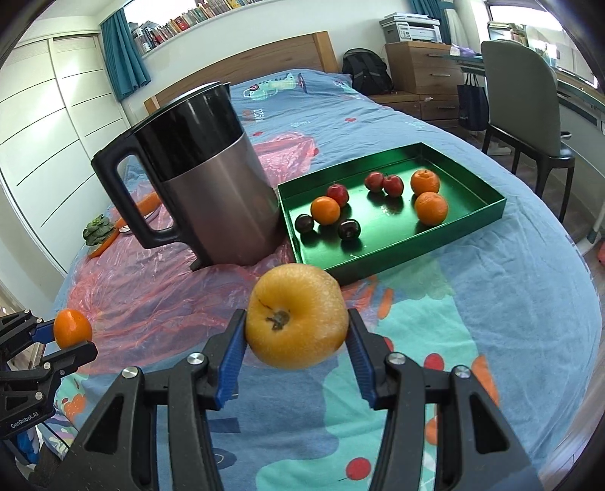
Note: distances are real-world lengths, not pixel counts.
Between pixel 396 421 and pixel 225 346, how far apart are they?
0.07 m

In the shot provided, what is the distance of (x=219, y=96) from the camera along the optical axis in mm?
203

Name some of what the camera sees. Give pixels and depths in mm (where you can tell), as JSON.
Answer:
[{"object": "chair", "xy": [526, 110]}, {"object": "yellow pear-like fruit", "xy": [297, 315], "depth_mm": 96}, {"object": "green tray", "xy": [473, 223], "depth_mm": 224}]

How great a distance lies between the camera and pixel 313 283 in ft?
0.33

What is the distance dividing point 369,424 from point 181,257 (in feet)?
1.20

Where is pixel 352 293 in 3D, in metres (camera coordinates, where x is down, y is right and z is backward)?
(0.040, 0.058, -0.228)

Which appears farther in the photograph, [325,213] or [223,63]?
[223,63]

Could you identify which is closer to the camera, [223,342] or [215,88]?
[223,342]

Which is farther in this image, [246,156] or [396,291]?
[246,156]

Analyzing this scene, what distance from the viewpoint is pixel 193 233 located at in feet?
0.94

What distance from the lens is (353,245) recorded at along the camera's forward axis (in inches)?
11.09

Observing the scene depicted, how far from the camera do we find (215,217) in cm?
26.6

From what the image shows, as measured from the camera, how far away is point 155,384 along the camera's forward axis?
0.06 meters

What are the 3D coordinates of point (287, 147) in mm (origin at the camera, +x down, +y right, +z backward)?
(-288, -22, -582)

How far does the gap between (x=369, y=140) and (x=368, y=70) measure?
1.31 meters

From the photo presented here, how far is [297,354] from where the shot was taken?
92 millimetres

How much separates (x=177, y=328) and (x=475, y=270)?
36.0cm

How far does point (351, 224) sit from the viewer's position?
275 mm
